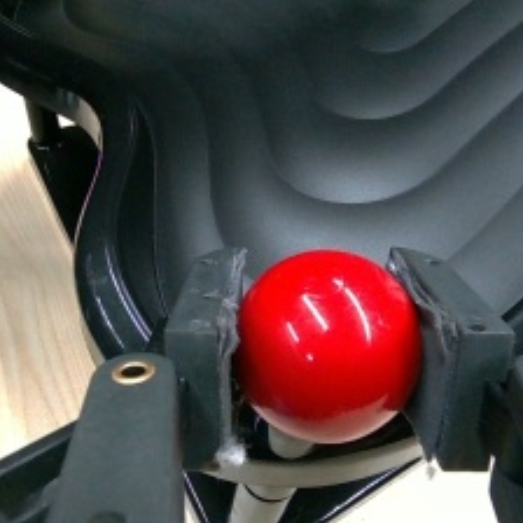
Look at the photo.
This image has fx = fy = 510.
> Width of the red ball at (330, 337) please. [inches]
Approximately 1.1 inches
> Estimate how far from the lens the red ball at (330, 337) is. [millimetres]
Approximately 76 millimetres
